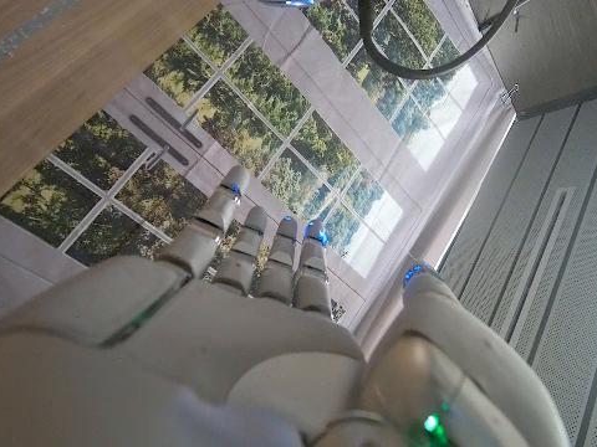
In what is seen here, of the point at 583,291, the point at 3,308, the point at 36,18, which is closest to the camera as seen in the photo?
the point at 36,18

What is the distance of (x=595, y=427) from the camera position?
81.7cm

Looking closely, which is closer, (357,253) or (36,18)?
(36,18)

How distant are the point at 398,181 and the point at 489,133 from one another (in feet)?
1.557

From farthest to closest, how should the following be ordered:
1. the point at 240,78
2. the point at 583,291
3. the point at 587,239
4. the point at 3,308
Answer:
the point at 587,239
the point at 583,291
the point at 240,78
the point at 3,308

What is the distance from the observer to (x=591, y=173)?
1.329m

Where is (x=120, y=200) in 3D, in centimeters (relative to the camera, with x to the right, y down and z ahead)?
(-34.4, -4.0, 56.7)

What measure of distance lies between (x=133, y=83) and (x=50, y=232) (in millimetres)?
298

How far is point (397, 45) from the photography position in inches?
32.77

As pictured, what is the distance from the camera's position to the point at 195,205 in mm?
621

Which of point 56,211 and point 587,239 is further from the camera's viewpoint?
point 587,239

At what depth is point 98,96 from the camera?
0.512 meters

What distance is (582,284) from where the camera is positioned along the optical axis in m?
1.071

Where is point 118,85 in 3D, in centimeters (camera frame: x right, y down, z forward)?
(-32.6, -23.3, 54.0)

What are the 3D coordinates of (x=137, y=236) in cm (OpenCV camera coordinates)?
(-32.0, 2.6, 57.9)

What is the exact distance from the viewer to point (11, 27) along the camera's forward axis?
0.292m

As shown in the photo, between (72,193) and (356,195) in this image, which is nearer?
(72,193)

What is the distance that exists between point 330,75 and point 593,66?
184.4cm

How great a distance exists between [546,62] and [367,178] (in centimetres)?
178.0

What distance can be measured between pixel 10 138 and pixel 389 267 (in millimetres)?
829

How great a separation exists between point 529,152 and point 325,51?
5.695ft

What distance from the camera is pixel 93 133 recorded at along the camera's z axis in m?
0.550

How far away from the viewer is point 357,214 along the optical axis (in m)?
0.787
